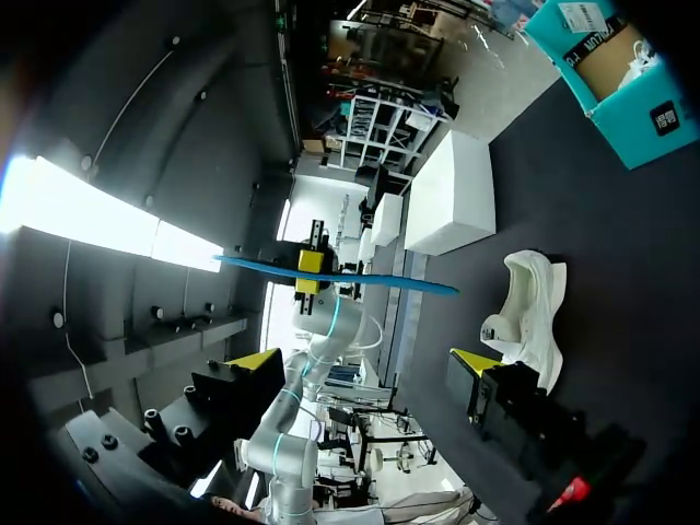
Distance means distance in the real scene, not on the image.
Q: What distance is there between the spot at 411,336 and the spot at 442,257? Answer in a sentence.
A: I'd say 0.40m.
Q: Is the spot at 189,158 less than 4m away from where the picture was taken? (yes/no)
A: yes
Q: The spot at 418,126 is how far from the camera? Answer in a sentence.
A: That's 3.04m.
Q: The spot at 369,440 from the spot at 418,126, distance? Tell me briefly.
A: Around 4.04m, point to point.
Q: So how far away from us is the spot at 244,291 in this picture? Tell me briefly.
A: Depth: 4.56m.
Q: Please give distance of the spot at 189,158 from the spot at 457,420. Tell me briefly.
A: Roughly 3.53m.
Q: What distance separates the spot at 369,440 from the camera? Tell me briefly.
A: Depth: 1.51m.
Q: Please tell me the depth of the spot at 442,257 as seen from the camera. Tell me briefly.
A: 0.85m from the camera.
